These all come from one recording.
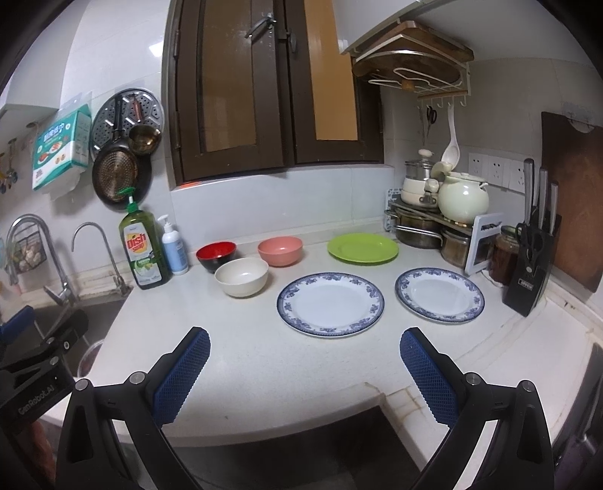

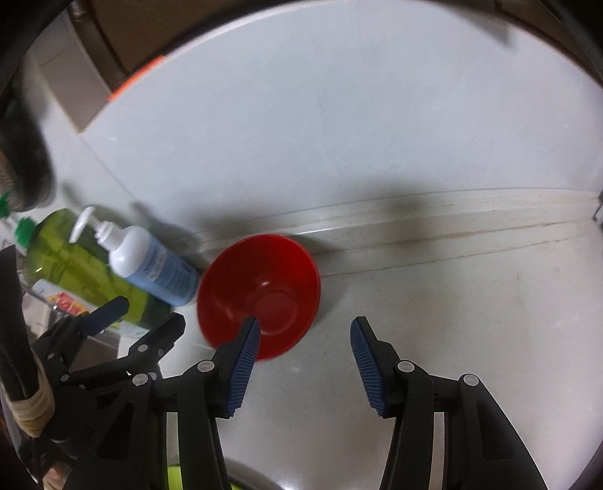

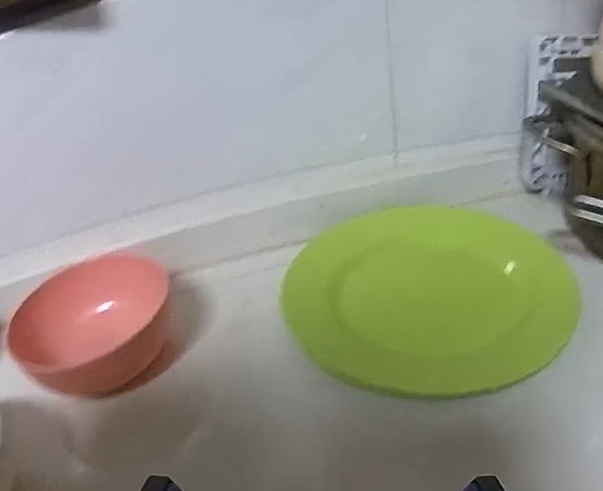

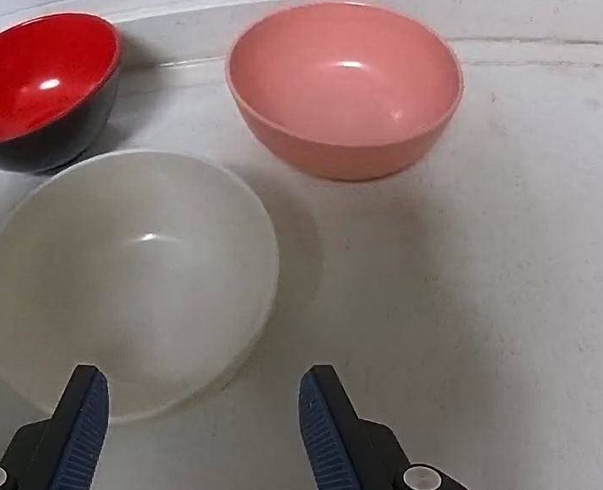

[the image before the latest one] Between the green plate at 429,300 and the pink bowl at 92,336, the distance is 26 cm.
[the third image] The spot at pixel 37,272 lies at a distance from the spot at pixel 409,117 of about 35 cm.
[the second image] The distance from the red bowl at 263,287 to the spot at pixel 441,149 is 23 cm.
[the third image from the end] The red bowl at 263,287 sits 25 cm from the camera.
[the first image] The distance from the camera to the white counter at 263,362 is 34 cm.
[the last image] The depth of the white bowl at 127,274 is 25 cm.
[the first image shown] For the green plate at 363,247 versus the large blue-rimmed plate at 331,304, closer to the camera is the large blue-rimmed plate.
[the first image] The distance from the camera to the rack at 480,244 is 48 cm.
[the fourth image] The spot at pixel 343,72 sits 31 cm from the camera.
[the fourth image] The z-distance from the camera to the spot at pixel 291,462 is 21 cm.
